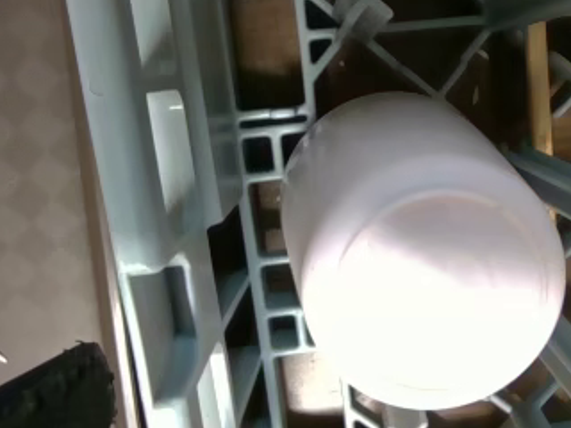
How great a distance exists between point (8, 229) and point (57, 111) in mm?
48

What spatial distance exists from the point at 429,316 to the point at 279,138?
0.102m

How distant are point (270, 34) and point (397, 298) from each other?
128mm

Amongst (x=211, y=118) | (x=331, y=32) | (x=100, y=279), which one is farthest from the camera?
(x=100, y=279)

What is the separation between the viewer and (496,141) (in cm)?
21.2

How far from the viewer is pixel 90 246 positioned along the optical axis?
23.4 cm

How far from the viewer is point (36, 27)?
0.713 feet

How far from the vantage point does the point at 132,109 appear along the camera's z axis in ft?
0.408

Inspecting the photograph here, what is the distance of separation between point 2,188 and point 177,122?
104 millimetres

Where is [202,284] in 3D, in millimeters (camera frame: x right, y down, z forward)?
(-21, 18, 159)

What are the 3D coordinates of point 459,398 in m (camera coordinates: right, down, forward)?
(0.038, 0.040, 0.124)

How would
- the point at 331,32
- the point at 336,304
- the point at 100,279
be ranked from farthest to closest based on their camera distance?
the point at 100,279 → the point at 331,32 → the point at 336,304

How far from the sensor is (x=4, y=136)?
227 mm

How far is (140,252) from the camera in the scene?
0.129 m

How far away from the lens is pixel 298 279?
0.125m

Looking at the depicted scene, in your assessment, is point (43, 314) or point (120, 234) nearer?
point (120, 234)

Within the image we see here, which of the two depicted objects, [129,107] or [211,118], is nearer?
[129,107]

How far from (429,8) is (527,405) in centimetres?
15.7

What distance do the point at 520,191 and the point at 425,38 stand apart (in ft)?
0.339

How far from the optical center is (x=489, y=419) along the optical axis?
240 mm

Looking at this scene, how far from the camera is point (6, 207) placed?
233 millimetres

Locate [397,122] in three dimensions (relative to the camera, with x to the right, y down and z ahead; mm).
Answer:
(27, -22, 138)

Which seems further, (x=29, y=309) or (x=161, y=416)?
(x=29, y=309)
